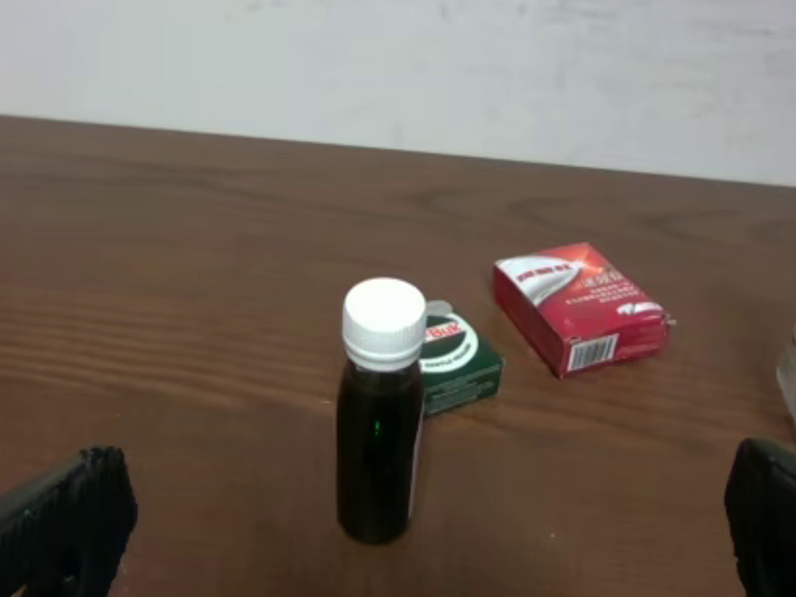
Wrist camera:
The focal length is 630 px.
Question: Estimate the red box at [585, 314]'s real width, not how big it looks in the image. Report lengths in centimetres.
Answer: About 8 cm

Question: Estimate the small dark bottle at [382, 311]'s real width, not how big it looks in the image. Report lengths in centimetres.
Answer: About 3 cm

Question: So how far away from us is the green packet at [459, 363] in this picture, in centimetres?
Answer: About 32 cm

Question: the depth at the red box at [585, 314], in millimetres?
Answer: About 354 mm

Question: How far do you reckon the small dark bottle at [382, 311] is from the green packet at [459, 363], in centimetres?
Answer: About 12 cm

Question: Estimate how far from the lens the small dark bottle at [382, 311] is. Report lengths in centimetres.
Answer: About 21 cm

